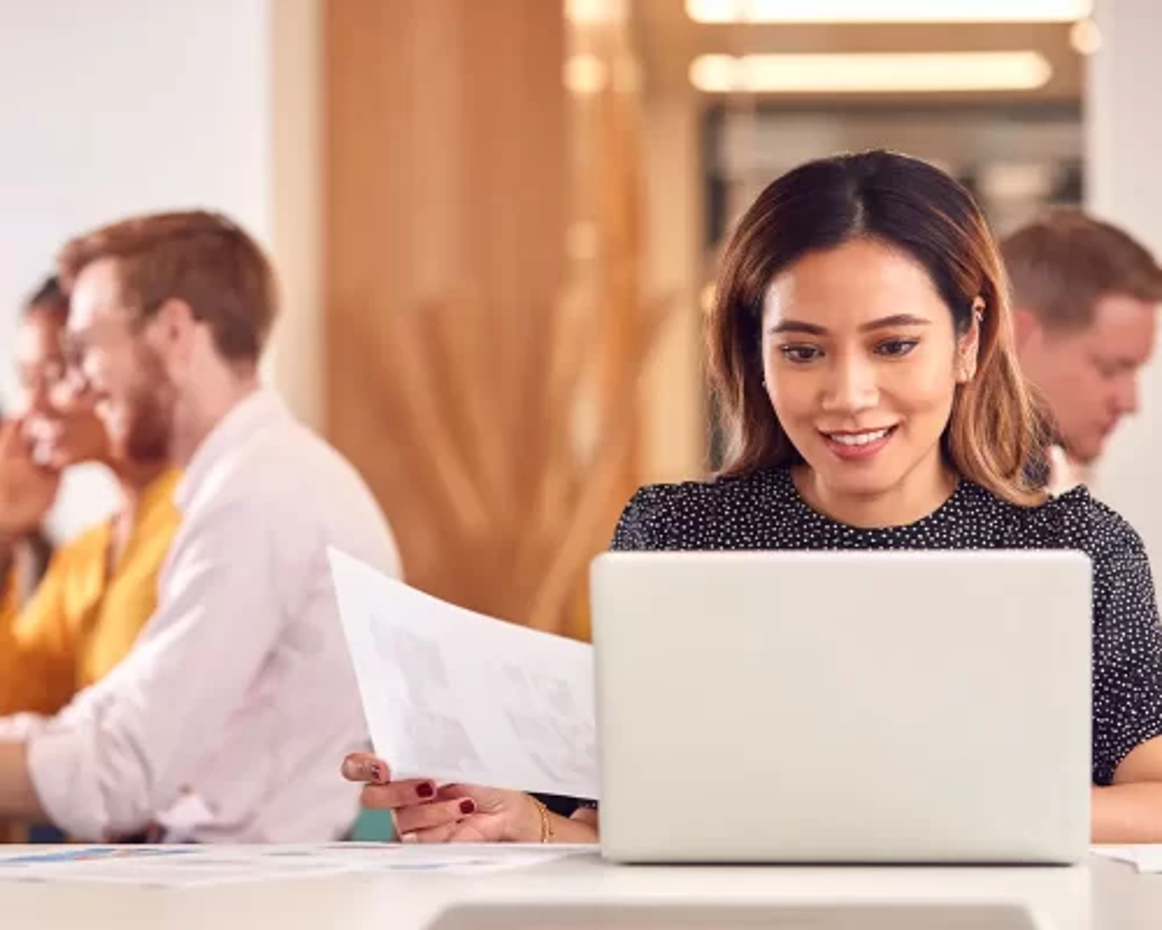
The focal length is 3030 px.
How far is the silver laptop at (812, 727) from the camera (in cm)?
228.1
